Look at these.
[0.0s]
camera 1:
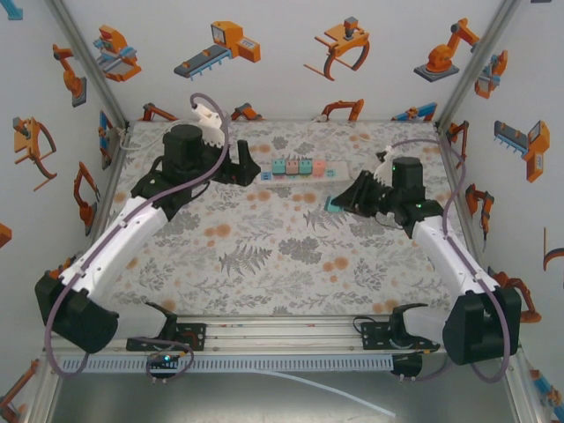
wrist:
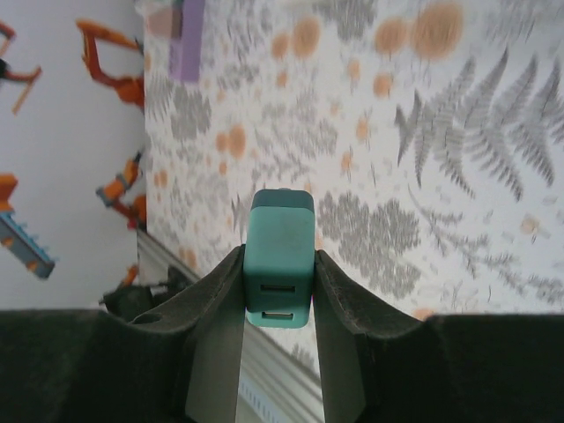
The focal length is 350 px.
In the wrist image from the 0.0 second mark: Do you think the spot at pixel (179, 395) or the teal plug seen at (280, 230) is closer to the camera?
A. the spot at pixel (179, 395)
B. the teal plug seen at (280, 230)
A
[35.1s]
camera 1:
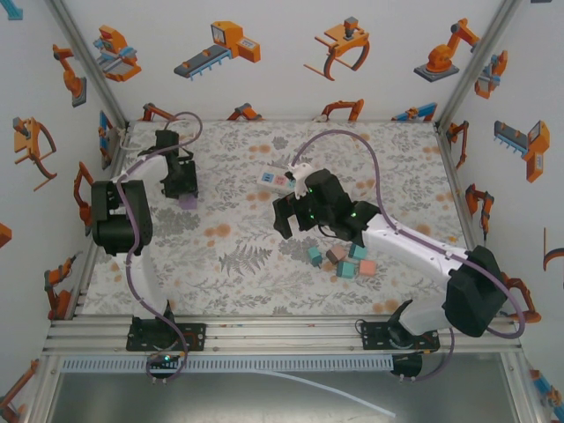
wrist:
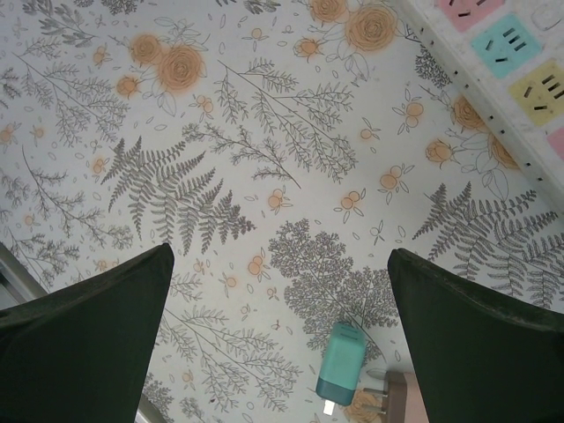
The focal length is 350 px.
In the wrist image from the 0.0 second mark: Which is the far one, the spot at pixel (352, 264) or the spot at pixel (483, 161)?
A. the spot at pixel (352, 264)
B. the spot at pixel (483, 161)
A
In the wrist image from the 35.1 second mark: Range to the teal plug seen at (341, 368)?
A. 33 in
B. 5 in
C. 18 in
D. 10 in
D
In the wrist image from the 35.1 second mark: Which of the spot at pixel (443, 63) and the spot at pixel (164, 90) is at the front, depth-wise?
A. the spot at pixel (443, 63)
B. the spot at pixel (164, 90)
A
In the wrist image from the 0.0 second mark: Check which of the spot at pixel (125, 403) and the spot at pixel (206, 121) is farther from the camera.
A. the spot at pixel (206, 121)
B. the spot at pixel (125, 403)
A
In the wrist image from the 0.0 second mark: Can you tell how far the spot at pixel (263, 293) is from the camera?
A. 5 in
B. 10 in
A
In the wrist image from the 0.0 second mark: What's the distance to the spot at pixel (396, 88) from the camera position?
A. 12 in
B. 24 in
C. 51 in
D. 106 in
A
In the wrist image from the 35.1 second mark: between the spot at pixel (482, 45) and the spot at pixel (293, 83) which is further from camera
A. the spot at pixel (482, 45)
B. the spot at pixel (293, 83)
B
